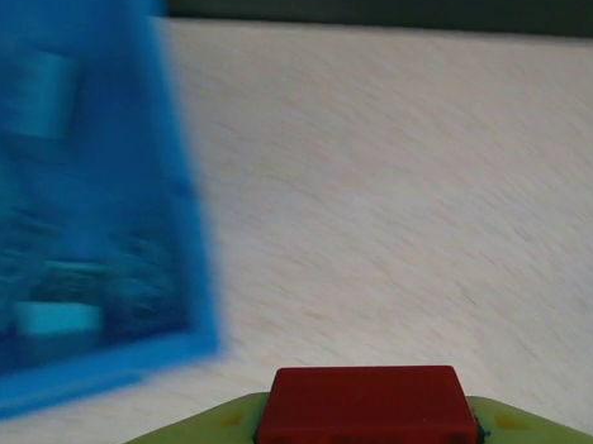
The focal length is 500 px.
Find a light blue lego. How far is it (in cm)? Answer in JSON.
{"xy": [42, 104], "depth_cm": 30.2}
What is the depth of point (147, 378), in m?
0.290
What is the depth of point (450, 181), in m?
0.414
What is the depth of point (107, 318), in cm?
27.6
